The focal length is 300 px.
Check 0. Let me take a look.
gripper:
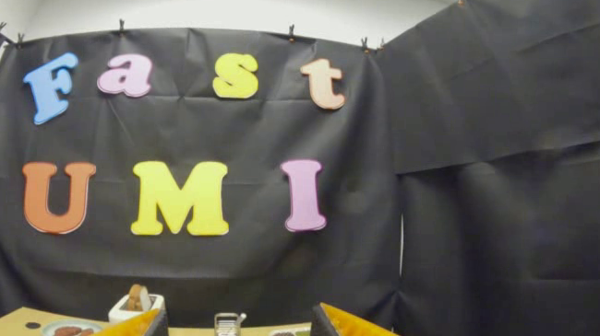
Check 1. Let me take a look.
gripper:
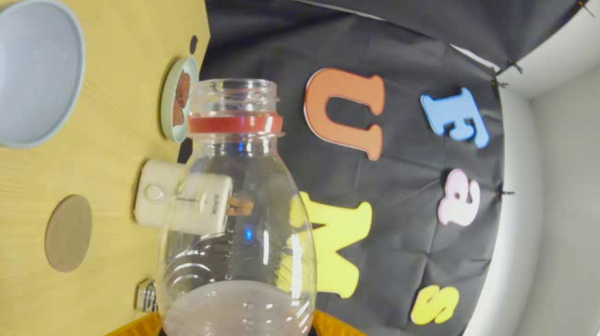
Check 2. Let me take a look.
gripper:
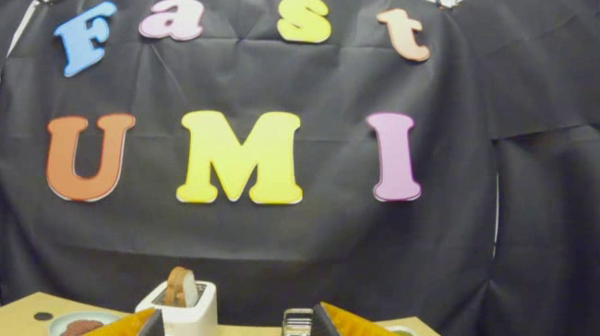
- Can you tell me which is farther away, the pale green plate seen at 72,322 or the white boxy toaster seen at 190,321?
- the pale green plate
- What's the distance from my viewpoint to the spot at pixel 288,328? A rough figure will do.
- approximately 53 centimeters
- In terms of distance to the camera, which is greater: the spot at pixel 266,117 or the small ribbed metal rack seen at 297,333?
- the spot at pixel 266,117
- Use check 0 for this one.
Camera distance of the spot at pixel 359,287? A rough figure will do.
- approximately 109 centimeters
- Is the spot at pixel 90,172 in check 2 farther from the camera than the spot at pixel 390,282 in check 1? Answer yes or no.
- no
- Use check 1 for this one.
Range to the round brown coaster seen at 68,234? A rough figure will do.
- approximately 27 centimeters
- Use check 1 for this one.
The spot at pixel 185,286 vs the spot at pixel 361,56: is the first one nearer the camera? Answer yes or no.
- yes
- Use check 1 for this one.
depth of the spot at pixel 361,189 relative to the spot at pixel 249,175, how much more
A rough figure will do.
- approximately 87 centimeters
